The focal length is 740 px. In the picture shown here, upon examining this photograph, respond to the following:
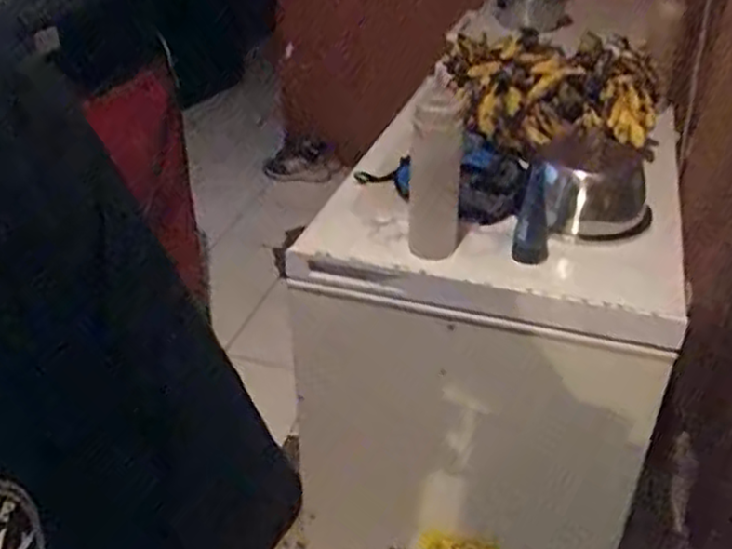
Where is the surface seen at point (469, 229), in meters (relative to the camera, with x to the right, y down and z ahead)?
(0.145, -0.064, 1.043)

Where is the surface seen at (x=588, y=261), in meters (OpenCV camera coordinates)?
(0.302, -0.017, 0.999)

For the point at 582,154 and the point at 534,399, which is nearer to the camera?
the point at 534,399

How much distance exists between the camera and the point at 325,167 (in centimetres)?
251.5

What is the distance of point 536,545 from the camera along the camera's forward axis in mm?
1150

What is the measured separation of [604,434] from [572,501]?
0.132 m

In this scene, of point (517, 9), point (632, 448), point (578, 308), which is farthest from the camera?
point (517, 9)

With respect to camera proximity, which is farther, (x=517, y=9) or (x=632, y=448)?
(x=517, y=9)

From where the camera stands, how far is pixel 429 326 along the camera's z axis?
101.1 centimetres

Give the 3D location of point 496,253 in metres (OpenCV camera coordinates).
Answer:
(0.176, -0.028, 0.998)

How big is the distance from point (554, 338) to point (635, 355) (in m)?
0.101

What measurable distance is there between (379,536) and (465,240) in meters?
0.569

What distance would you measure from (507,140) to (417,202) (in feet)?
0.777

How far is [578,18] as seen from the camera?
5.410 ft

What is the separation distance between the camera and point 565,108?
1.140 meters

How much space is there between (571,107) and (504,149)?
119 mm

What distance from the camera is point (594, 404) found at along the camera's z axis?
99.6 cm

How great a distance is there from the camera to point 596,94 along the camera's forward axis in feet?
3.599

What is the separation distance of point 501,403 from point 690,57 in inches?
21.88

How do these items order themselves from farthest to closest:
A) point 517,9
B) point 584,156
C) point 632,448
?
point 517,9
point 584,156
point 632,448

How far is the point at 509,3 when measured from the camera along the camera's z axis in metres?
1.714

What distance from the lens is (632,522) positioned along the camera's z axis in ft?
4.704

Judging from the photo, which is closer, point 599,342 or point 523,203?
point 599,342
